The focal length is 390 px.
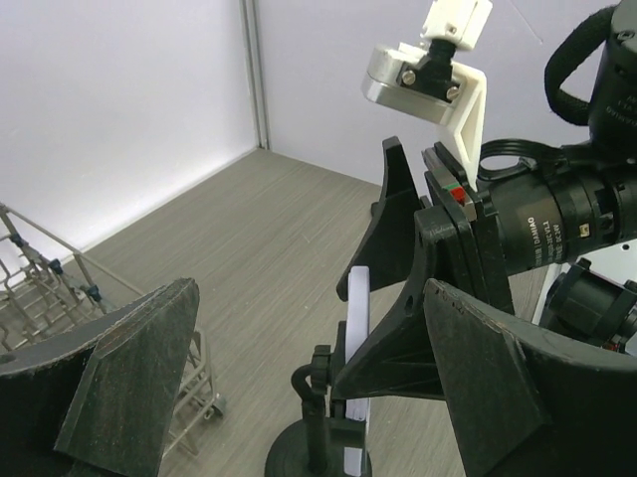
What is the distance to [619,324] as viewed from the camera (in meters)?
0.401

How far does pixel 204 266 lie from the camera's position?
0.661 metres

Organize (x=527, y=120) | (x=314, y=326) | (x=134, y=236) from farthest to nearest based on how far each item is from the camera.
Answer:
(x=134, y=236) → (x=527, y=120) → (x=314, y=326)

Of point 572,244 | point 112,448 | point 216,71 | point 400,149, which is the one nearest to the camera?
point 112,448

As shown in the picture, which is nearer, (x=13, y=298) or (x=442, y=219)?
(x=442, y=219)

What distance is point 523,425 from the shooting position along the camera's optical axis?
8.1 centimetres

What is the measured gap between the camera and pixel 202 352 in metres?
0.345

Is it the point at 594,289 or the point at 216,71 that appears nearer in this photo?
the point at 594,289

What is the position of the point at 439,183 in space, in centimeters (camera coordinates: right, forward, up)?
(5.3, 17.3, 2.5)

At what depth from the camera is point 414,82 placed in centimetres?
16.0

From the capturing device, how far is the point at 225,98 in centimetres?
90.4

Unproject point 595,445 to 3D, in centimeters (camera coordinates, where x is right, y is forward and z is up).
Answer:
(4.5, 6.3, -3.4)

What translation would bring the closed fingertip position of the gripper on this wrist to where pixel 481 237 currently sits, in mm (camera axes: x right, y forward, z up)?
(74, 20, 20)

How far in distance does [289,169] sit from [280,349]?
19.58 inches

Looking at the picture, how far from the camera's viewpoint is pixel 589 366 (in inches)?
2.58

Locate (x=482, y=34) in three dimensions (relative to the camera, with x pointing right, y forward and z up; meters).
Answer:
(0.264, 0.626, 0.334)

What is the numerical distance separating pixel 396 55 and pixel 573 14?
1.859ft

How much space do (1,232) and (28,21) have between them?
30.9 cm

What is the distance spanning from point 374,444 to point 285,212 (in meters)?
0.469

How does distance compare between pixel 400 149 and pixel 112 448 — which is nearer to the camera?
pixel 112 448

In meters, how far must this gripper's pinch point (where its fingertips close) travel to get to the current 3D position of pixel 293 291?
0.468

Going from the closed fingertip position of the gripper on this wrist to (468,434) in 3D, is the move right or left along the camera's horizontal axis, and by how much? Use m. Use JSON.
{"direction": "right", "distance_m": 0.045}

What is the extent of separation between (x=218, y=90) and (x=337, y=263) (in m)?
0.507

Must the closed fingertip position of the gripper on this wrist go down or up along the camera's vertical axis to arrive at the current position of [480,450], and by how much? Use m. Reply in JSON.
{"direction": "down", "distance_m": 0.037}

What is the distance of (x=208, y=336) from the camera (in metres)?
0.548

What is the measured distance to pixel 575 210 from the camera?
0.588ft

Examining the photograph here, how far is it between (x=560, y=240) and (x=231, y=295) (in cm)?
50.1
